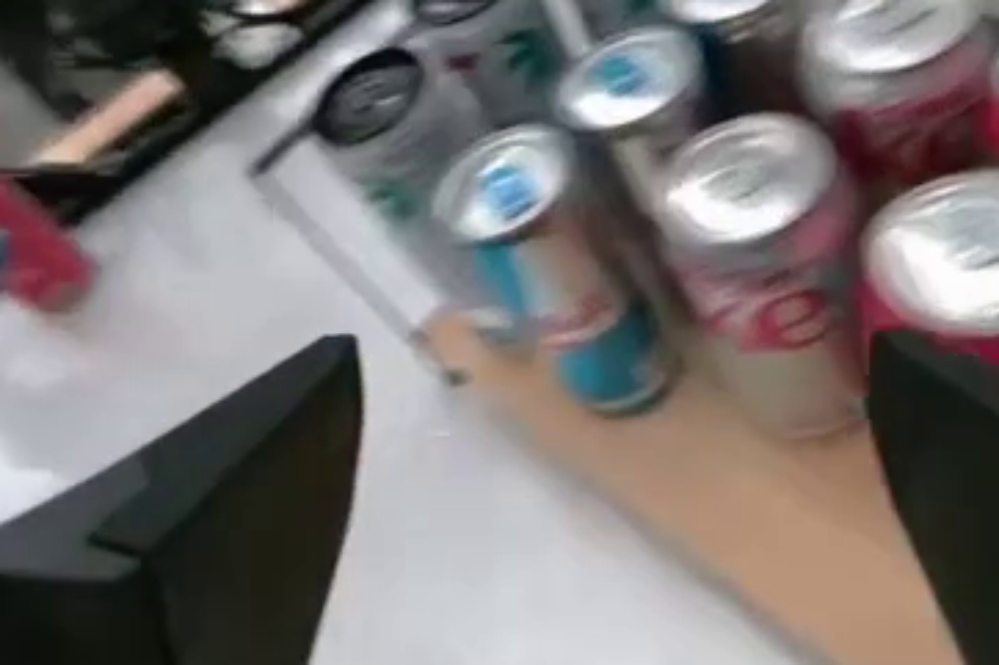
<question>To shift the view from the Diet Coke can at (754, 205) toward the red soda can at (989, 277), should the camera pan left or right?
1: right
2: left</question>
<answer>1</answer>
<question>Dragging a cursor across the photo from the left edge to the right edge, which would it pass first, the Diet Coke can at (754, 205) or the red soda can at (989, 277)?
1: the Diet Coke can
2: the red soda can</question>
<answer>1</answer>
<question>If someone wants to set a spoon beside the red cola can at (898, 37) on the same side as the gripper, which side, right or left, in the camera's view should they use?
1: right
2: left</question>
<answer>2</answer>
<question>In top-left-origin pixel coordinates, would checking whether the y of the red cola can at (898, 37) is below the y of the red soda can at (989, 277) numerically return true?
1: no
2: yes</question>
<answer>2</answer>
